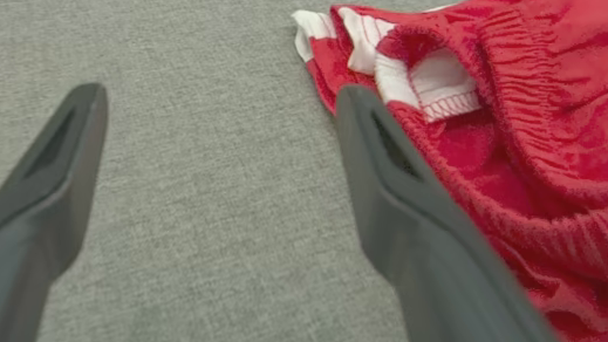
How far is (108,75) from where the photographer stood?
0.652ft

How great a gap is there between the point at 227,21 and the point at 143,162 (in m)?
0.084

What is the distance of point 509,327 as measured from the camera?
7.1 cm

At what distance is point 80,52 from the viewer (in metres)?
0.204

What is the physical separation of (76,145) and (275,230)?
0.097 m

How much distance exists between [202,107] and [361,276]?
0.076 meters

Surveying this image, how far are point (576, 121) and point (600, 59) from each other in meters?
0.025

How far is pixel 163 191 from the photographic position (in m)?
0.173

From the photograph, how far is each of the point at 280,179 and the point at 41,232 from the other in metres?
0.115

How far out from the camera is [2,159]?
6.55 inches

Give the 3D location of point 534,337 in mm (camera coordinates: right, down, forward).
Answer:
(24, 18, 70)

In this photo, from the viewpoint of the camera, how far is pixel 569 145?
0.189 meters

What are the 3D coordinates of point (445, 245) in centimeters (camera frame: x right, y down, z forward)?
(1.7, 0.9, 7.9)

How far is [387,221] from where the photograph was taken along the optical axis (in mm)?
87

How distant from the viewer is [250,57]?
22.0 cm

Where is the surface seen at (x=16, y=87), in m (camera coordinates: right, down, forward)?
(-0.100, -0.028, 0.186)

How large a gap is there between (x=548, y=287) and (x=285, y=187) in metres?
0.076

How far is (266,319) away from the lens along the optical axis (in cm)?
15.8
